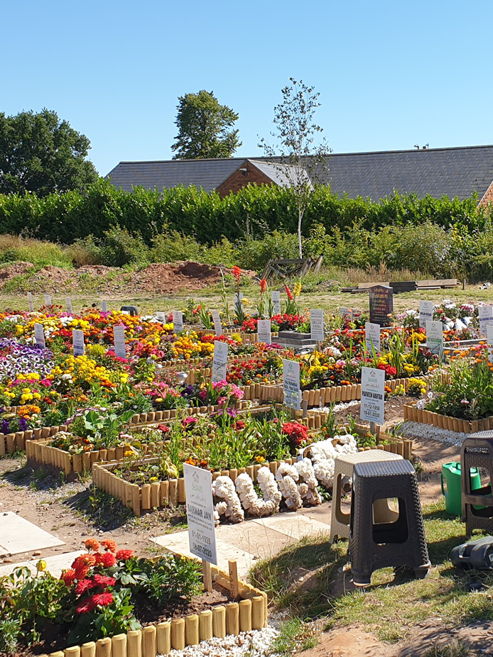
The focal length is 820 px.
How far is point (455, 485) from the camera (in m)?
5.879
